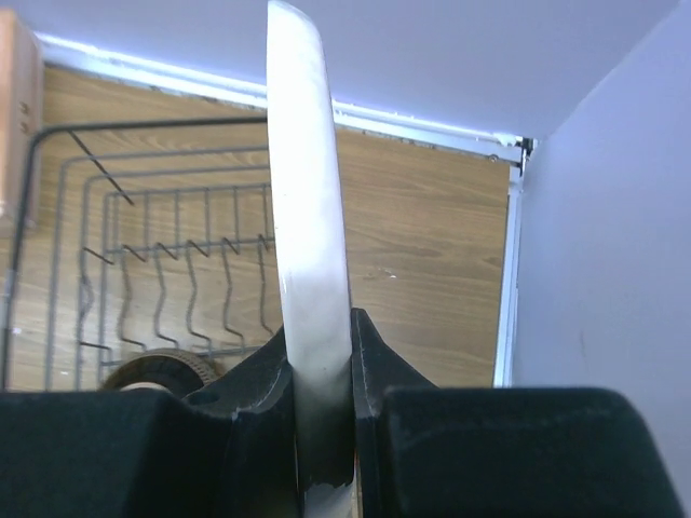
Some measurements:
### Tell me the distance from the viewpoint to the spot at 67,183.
Roughly 456 mm.

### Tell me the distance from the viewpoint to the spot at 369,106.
Roughly 520 mm.

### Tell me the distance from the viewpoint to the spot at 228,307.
Roughly 438 mm.

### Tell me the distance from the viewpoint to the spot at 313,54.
Roughly 105 mm.

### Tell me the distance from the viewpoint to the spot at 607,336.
Roughly 345 mm.

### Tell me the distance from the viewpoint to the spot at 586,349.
Roughly 367 mm.

